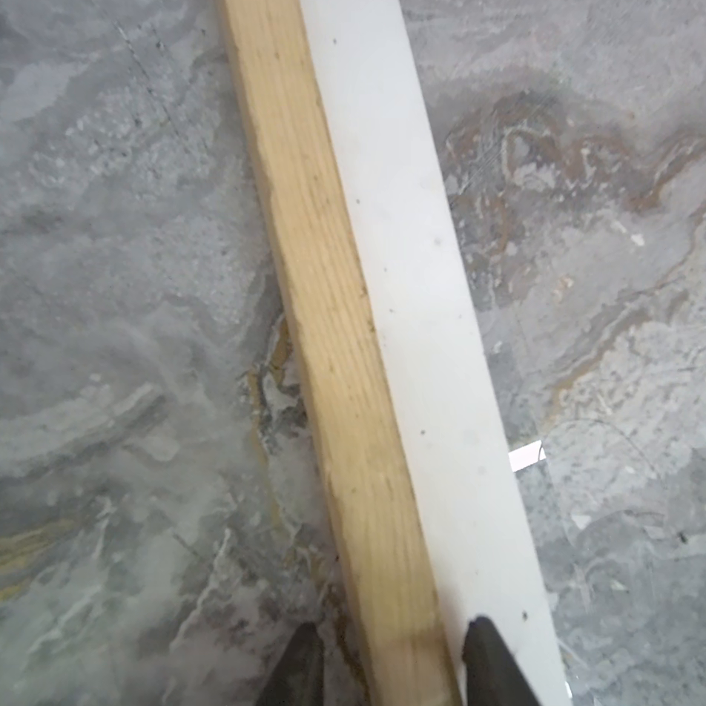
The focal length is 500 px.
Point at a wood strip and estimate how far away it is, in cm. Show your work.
Location: (260, 17)
Endpoints: (299, 355), (376, 338)
Size in the image = sqrt((376 - 299)**2 + (355 - 338)**2) = 79 px
Actual size ~ 1.5 cm
Distance = focal length * actual size / size in the image = 500 * 1.5 / 79 = 9.5 cm
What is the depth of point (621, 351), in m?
0.13
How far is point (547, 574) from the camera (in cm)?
11.7
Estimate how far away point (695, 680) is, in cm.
12.3
